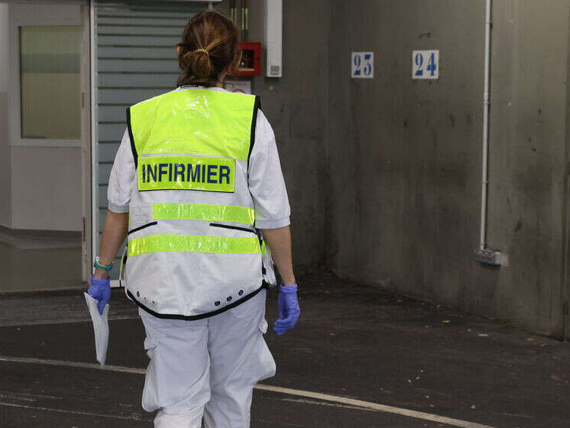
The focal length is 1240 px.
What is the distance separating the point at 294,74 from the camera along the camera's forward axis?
11482mm

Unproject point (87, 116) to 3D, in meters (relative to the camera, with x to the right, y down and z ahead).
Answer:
(-1.71, -0.84, 10.73)

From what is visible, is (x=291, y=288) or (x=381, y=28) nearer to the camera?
(x=291, y=288)

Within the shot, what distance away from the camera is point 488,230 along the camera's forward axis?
9.55 m

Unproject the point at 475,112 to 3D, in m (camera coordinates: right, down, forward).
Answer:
(1.46, -0.78, 9.61)

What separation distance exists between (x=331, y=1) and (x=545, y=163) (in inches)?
134

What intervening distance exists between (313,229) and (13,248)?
129 inches

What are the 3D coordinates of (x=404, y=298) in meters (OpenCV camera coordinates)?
(1.00, 0.71, 10.47)

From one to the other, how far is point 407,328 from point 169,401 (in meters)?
5.06

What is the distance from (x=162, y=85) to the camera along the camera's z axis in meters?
11.0

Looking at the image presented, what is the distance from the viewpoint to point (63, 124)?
13.8 metres

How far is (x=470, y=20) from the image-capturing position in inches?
380

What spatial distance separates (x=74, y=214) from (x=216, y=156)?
962cm

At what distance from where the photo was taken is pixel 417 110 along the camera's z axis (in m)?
10.3

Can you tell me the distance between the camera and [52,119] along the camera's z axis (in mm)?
13747

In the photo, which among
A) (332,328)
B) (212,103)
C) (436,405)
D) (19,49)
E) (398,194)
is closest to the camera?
(212,103)

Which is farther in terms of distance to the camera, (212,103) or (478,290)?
(478,290)

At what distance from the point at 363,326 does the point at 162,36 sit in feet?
11.1

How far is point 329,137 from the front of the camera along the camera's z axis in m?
11.6

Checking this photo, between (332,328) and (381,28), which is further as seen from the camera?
(381,28)

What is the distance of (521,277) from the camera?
9151mm

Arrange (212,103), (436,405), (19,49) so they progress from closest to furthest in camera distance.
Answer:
(212,103), (436,405), (19,49)

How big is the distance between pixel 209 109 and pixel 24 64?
9864mm
